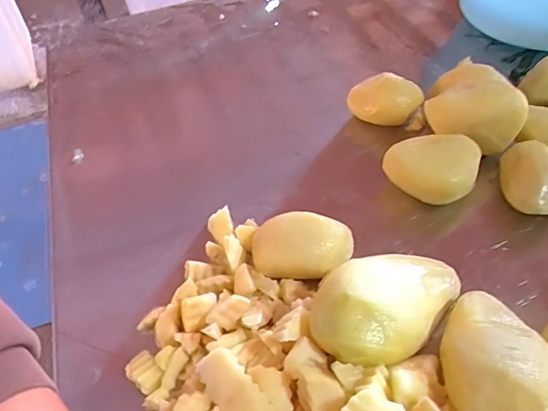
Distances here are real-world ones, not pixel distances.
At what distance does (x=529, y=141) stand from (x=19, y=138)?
1833mm

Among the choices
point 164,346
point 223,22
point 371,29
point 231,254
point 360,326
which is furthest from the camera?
point 371,29

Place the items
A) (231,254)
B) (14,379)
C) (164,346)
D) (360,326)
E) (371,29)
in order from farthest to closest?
1. (371,29)
2. (231,254)
3. (164,346)
4. (360,326)
5. (14,379)

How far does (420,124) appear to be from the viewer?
48.4cm

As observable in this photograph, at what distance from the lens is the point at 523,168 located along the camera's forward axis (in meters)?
0.382

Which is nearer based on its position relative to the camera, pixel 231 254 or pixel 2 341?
pixel 2 341

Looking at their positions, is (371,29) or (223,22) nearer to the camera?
(223,22)

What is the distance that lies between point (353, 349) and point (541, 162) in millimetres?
224

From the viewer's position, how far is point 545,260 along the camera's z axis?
14.67 inches

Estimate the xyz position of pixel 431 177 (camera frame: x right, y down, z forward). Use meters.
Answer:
(0.132, -0.023, 0.389)

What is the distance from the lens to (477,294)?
32.6 cm

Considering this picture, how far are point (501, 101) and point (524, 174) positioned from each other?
0.231ft

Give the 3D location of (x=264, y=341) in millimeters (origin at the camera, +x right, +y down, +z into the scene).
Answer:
(-6, 92, 316)

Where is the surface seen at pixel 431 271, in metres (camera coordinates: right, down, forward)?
(0.115, 0.048, 0.339)

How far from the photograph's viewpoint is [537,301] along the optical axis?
1.174 feet

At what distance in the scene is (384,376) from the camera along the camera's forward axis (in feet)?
0.932

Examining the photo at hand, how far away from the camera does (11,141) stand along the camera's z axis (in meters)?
1.777

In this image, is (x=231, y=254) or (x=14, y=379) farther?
(x=231, y=254)

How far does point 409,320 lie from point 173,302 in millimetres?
175

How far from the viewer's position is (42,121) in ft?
5.795

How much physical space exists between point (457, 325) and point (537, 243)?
0.458 ft

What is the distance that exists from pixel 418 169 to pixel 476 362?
177 millimetres

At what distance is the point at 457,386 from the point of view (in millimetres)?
266
